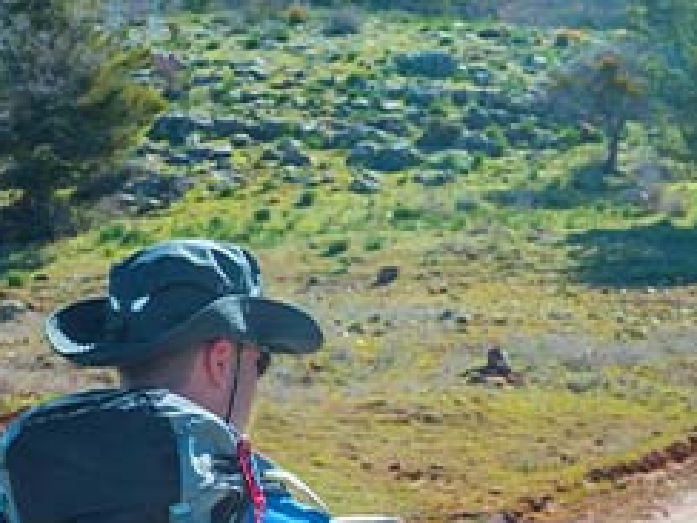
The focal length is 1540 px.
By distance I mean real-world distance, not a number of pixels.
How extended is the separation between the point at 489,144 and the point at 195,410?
126 feet

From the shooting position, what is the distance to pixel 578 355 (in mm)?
18354

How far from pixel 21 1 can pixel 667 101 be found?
13.8 metres

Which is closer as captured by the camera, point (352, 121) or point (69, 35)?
point (69, 35)

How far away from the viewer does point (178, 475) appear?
7.16ft

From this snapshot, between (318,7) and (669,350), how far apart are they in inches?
1705

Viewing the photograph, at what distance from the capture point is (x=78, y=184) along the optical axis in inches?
1278

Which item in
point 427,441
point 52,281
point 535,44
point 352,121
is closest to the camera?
point 427,441

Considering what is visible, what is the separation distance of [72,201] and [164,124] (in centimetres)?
789

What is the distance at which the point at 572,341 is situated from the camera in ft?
63.0

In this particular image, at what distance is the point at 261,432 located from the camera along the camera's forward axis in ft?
47.2

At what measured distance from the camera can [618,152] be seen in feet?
127

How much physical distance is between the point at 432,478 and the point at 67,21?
65.7ft

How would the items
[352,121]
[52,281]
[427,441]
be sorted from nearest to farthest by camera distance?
[427,441]
[52,281]
[352,121]

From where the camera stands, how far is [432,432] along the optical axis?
1477 centimetres

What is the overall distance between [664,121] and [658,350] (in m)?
17.8

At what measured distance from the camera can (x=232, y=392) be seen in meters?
2.53

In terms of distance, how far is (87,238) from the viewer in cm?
3122

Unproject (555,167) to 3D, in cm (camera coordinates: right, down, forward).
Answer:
(494, -226, 3781)

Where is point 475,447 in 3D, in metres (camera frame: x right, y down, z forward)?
(1.17, 1.73, 14.39)

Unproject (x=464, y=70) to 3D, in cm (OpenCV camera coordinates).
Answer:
(341, -573, 4694)

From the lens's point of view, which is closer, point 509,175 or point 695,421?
point 695,421

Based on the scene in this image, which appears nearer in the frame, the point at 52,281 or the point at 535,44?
the point at 52,281
